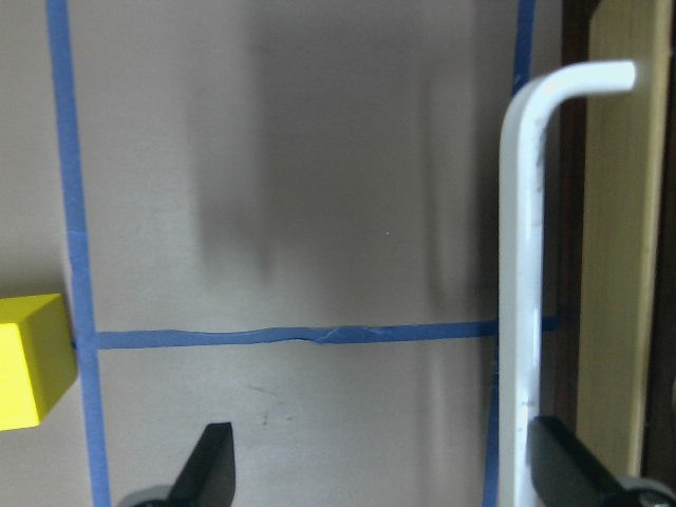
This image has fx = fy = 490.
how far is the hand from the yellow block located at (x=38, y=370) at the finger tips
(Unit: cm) 16.7 cm.
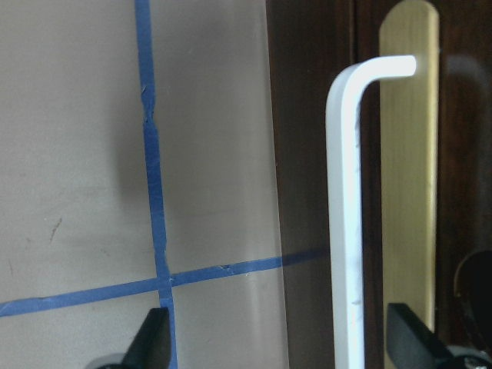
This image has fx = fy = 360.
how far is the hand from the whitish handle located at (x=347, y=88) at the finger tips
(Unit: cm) 10.1 cm.
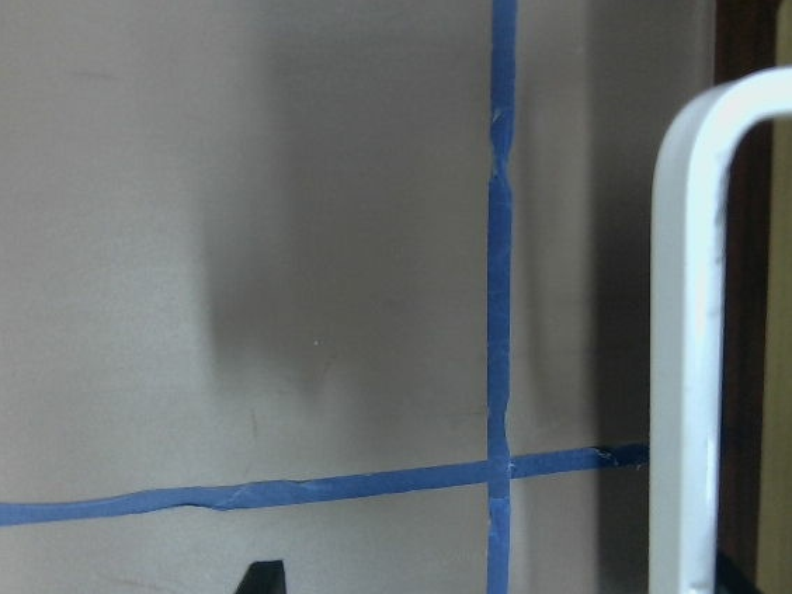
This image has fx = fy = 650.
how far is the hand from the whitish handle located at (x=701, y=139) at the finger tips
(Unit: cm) 11.4 cm.
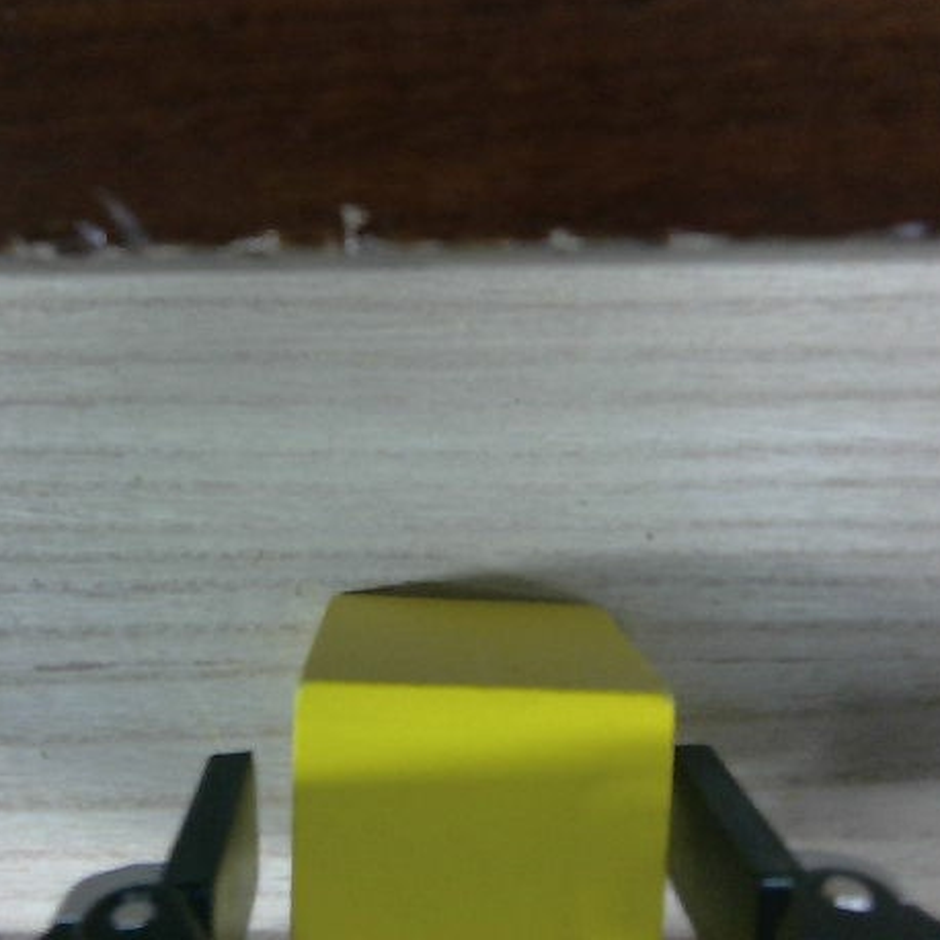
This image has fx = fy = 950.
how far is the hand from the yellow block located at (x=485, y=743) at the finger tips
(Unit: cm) 4.4 cm.
